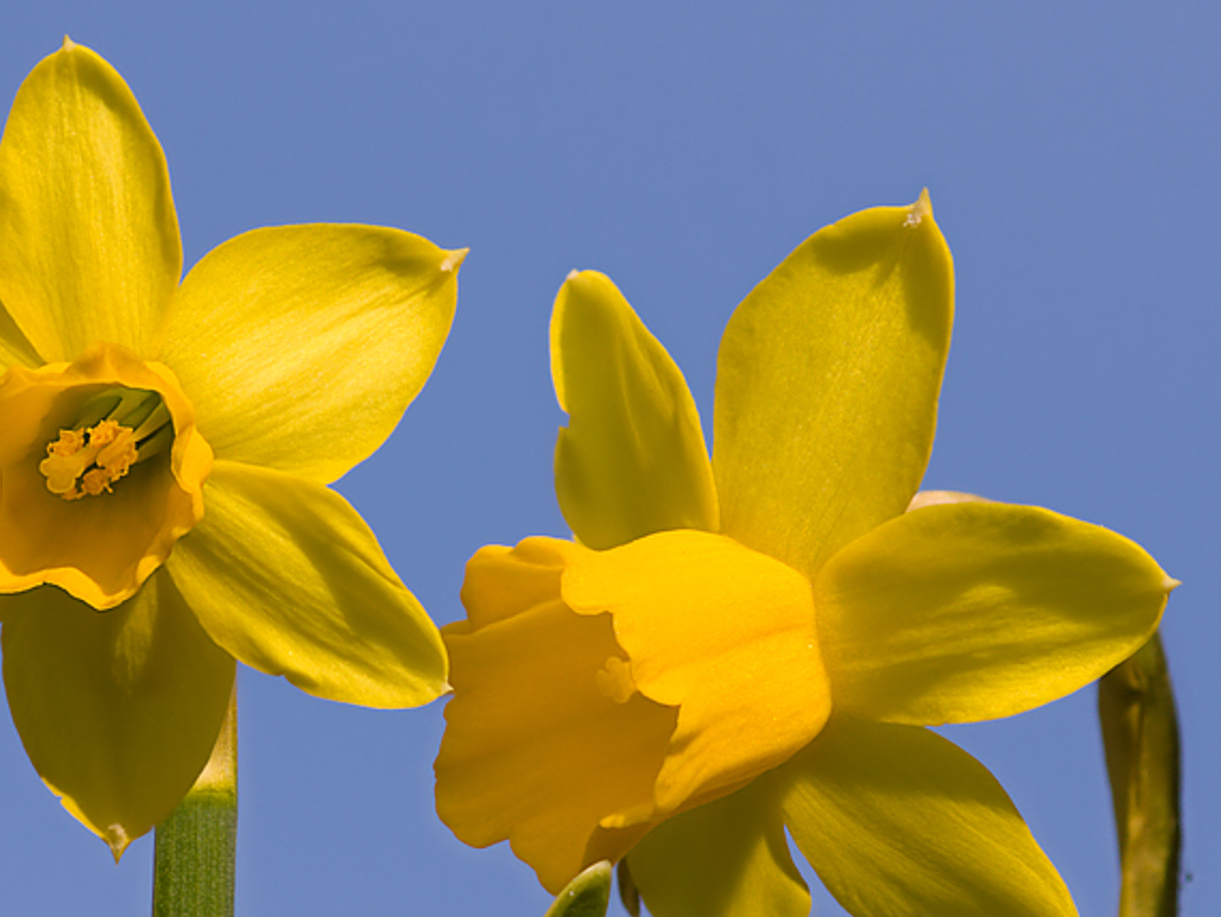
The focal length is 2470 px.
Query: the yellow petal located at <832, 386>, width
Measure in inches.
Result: 0.7
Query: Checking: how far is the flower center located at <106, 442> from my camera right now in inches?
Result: 7.6
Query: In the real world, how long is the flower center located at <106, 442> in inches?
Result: 0.5
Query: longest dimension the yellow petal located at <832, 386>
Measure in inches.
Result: 1.2
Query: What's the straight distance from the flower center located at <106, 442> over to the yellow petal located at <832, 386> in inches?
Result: 2.3
